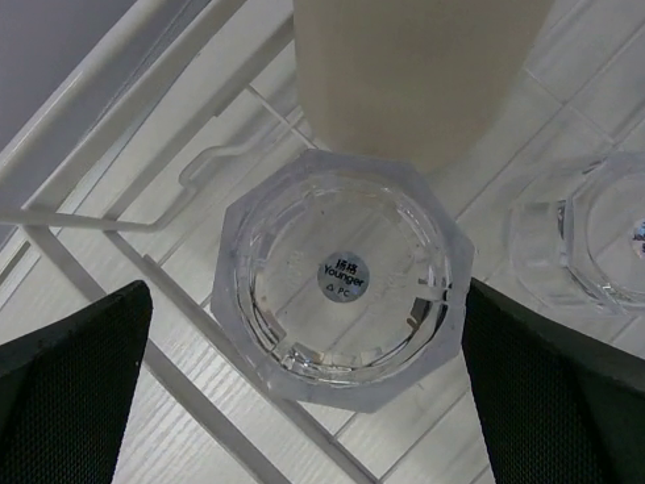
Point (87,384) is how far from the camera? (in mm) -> 110 mm.
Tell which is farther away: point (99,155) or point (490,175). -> Point (490,175).
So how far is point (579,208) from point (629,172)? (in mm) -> 18 mm.
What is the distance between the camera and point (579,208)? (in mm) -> 151 mm.
